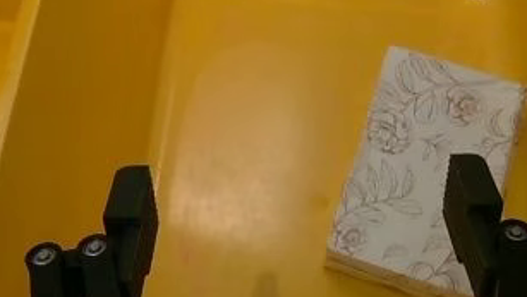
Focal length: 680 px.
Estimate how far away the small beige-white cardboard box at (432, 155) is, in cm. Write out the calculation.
Real span ≈ 10.2 cm
Edges: (396, 285), (459, 64)
Span in pixels = √((459 − 396)² + (285 − 64)²) = 230 px
Distance from the camera = focal length × real span ÷ span in pixels = 680 × 10.2 ÷ 230 = 30.2 cm
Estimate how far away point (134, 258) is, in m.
0.16
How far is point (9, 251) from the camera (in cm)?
21.5
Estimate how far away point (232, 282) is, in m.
0.30
